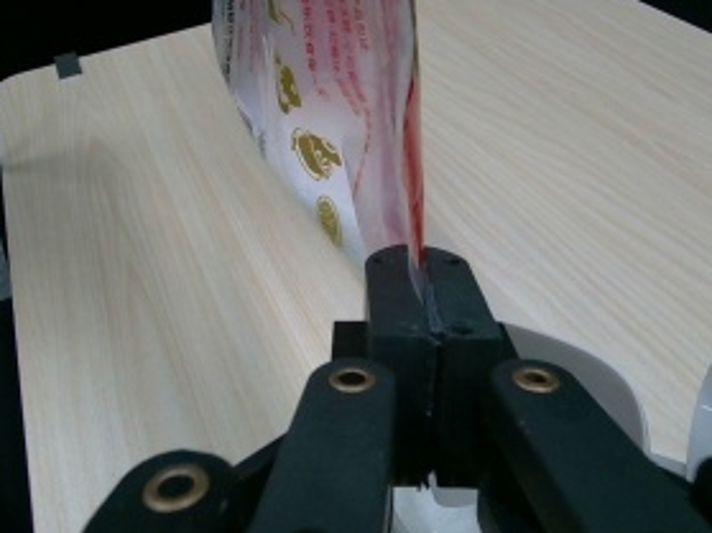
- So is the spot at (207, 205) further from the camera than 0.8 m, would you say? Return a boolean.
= False
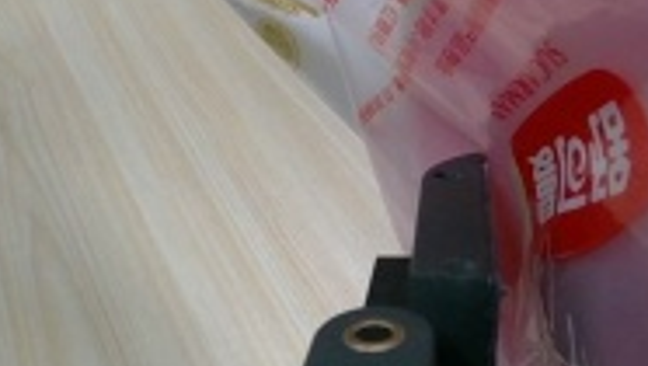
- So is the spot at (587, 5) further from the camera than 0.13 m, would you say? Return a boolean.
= False
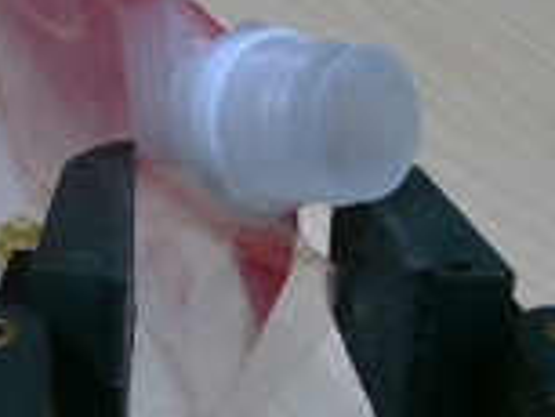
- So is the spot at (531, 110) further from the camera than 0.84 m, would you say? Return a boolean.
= False
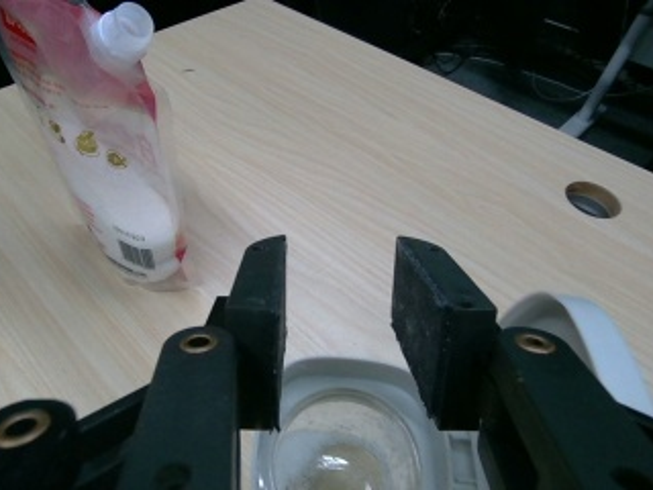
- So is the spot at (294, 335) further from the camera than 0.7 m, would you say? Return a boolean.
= False
